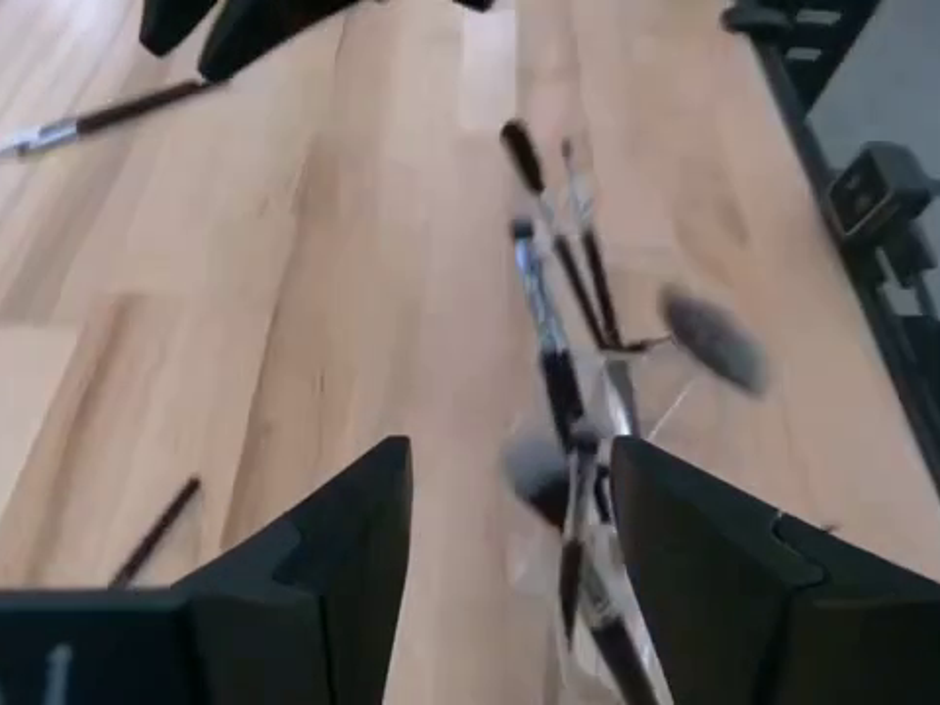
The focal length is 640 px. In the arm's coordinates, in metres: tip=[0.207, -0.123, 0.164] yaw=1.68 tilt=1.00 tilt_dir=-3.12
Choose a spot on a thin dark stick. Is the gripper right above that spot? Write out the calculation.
Thin dark stick: pixel (155, 533)
Spot straight below the gripper: (428, 673)
Error right in the image ~ -0.117 m
Error up in the image ~ 0.051 m
Image right, in the arm's axes = (cos(yaw), sin(yaw)) = (cos(1.68), sin(1.68)) = (-0.109, 0.994)
Image up, in the arm's axes = (-sin(yaw), cos(yaw)) = (-0.994, -0.109)
Move = error right * image right + error up * image up = -0.117 * (-0.109, 0.994) + 0.051 * (-0.994, -0.109) = (-0.038, -0.122) m
Goal = tip + move = (0.207, -0.123) + (-0.038, -0.122) = (0.169, -0.245) m
Distance to move = sqrt((-0.038)**2 + (-0.122)**2) = 0.128 m
Lined up (within 0.02 m)? 0.128 >= 0.02, so no
